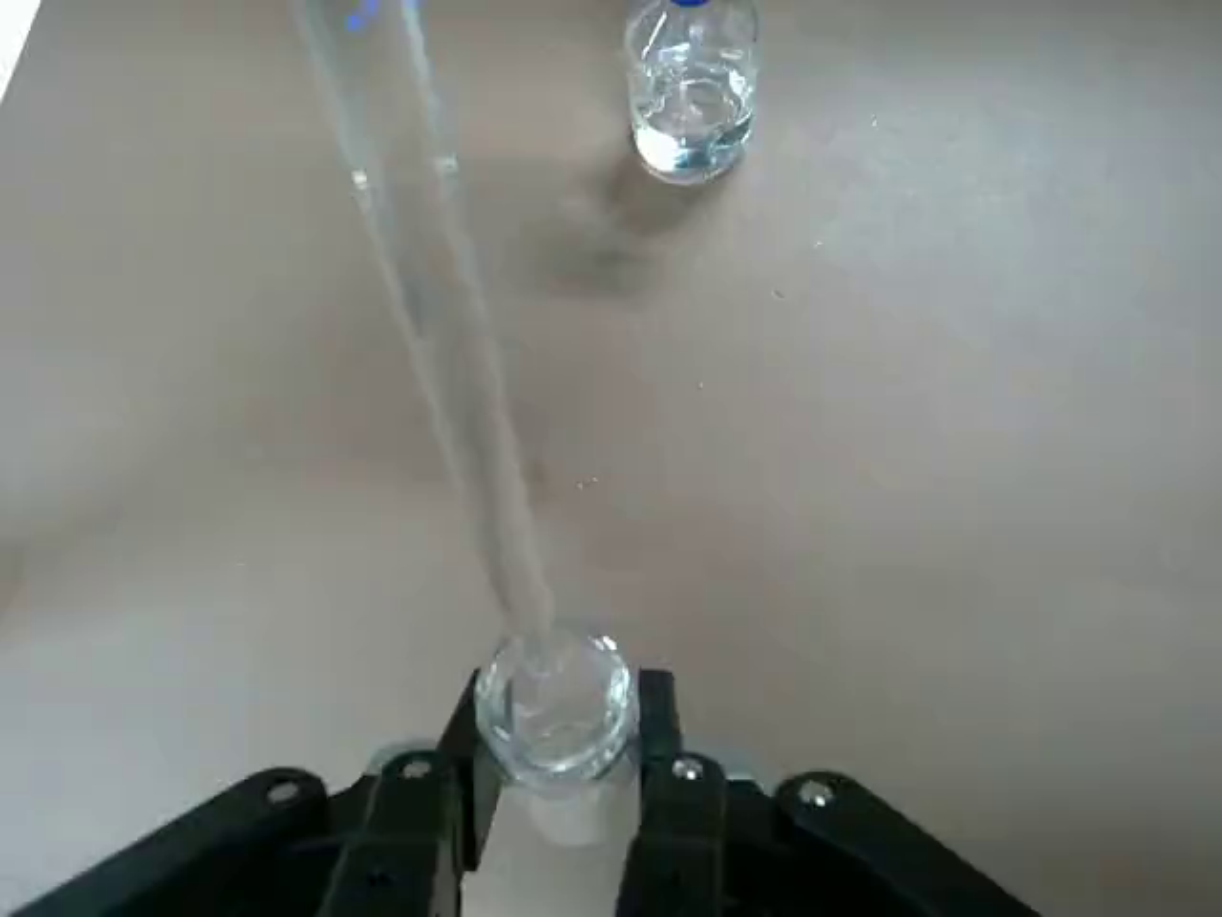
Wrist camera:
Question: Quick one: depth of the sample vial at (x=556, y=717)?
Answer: 122 millimeters

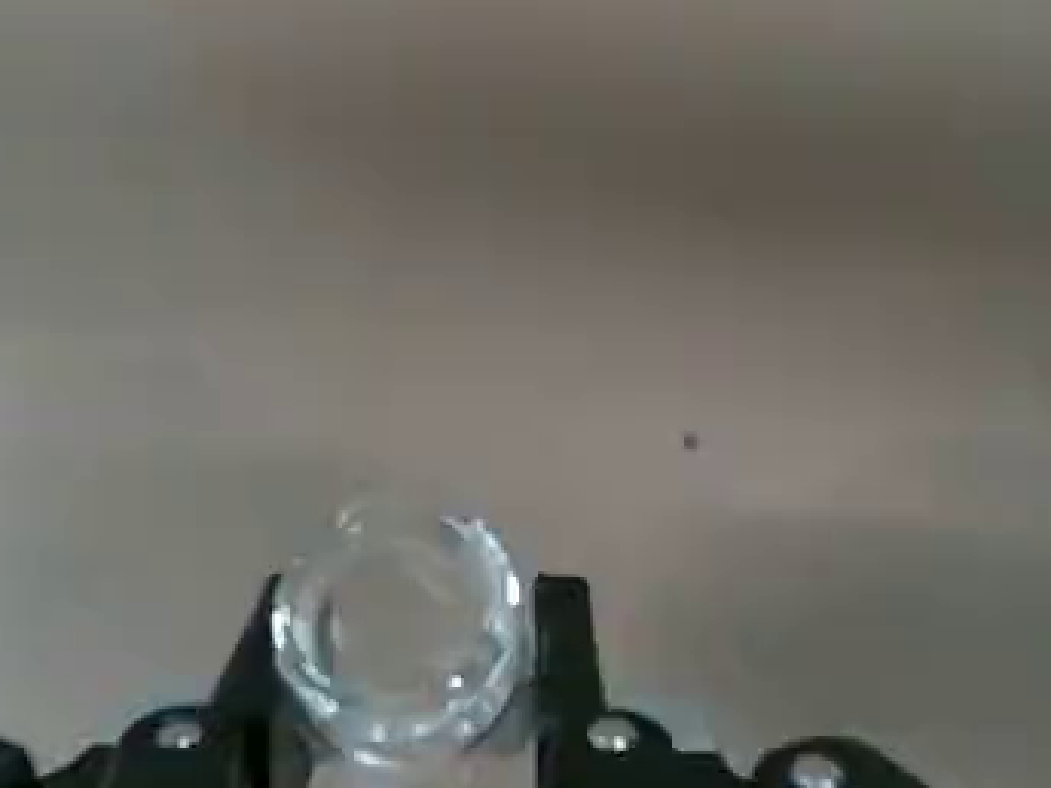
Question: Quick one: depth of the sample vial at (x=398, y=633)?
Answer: 130 millimeters

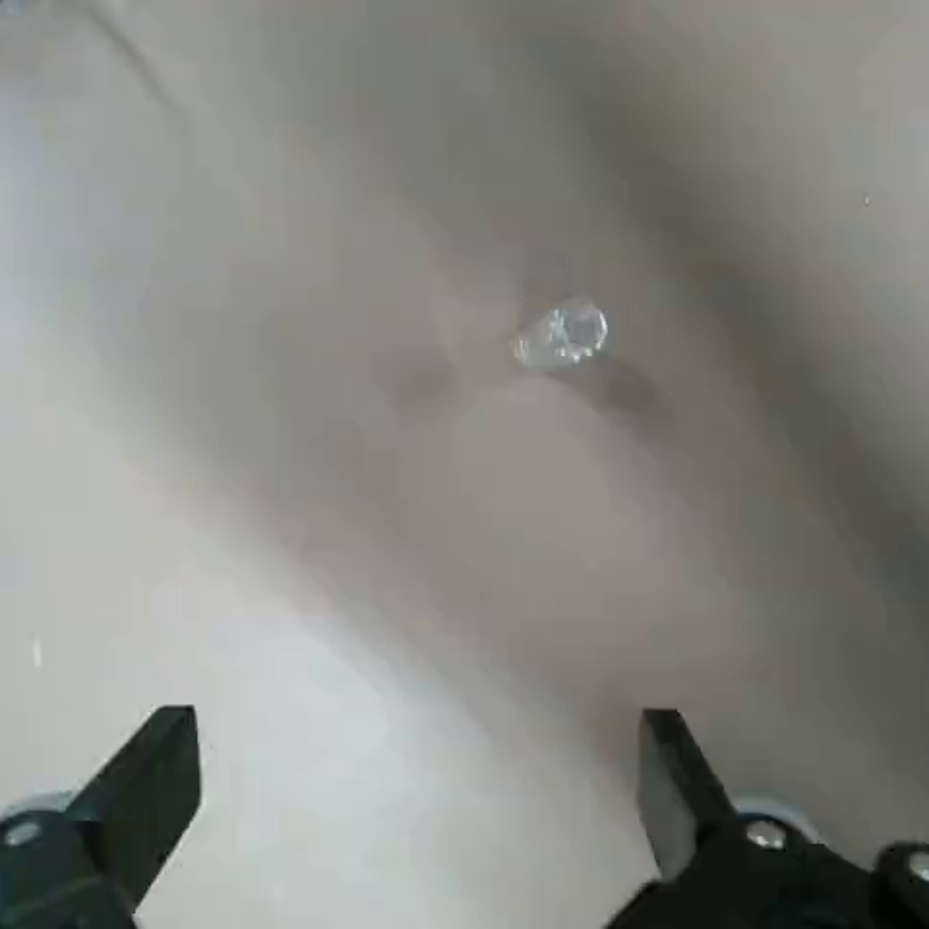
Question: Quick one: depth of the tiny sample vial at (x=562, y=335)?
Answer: 403 millimeters

